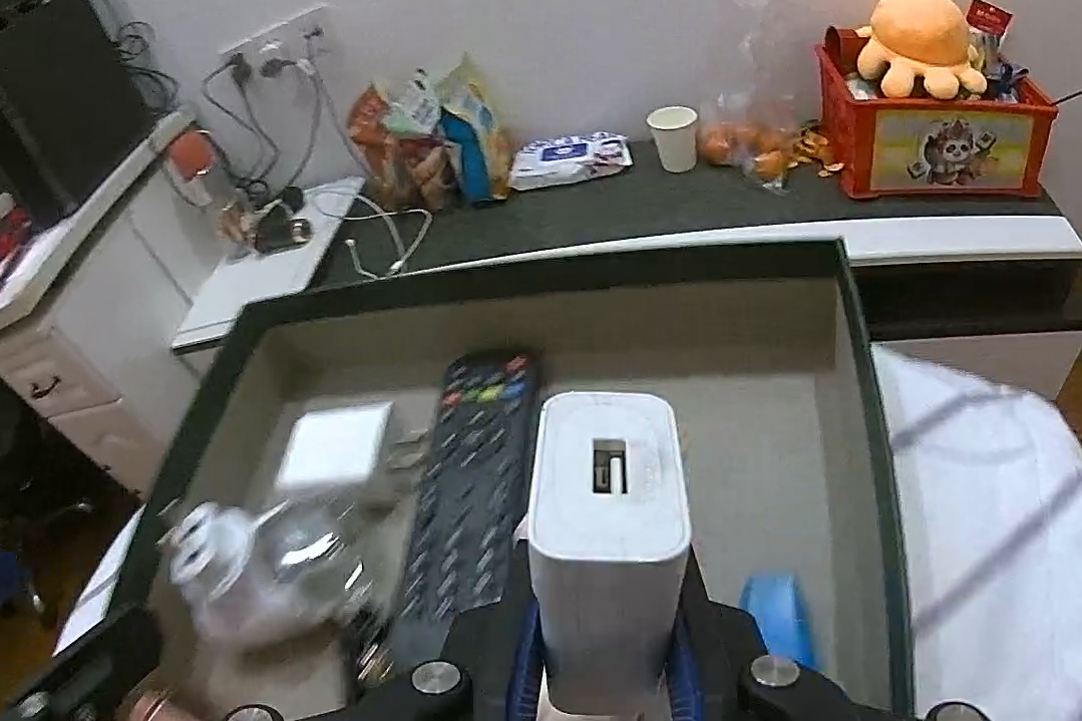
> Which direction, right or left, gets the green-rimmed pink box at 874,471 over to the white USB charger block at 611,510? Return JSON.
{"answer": "left"}
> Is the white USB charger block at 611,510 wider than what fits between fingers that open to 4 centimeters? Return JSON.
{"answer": false}
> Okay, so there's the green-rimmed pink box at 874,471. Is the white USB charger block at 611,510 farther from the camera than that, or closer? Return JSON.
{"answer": "closer"}
